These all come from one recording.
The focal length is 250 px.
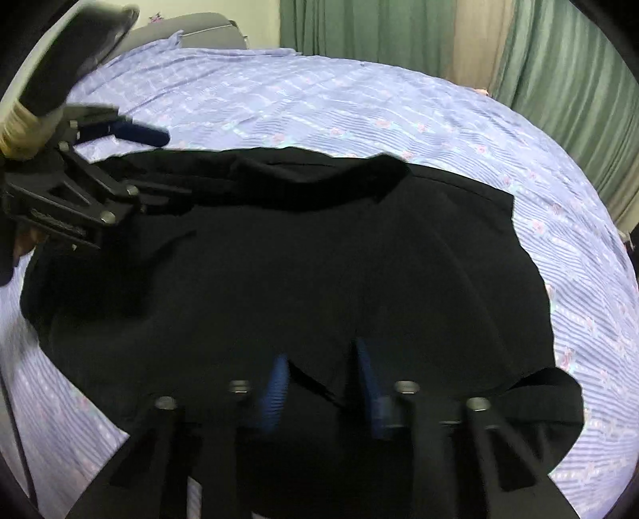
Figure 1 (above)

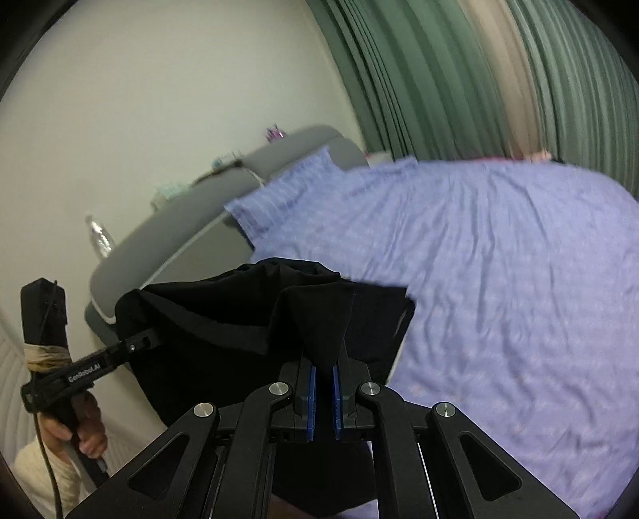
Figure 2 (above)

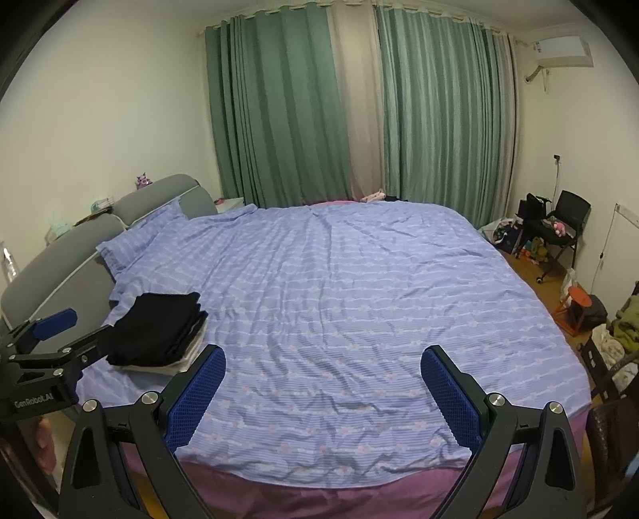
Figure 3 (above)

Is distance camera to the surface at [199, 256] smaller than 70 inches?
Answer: yes
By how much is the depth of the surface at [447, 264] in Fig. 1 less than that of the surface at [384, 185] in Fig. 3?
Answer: 86.5 inches
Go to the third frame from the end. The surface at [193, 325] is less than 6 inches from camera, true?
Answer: yes
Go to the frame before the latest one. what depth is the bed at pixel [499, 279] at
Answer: 19.7 inches
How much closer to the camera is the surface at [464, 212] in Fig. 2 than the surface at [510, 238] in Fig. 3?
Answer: 47.6 inches
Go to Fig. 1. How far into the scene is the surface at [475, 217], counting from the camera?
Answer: 6.6 inches
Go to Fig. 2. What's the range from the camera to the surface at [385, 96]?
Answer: 68.1 inches
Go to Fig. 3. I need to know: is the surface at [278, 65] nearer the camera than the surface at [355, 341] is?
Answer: no
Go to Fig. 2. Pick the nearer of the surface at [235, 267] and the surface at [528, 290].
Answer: the surface at [528, 290]
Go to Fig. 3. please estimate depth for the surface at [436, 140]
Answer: 78.2 inches
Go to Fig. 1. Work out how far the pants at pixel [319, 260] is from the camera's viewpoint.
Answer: 5.6 inches
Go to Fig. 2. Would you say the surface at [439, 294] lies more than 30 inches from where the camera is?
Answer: no
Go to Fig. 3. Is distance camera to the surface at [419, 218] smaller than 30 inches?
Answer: no
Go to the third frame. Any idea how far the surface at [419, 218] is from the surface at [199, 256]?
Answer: 50.1 inches
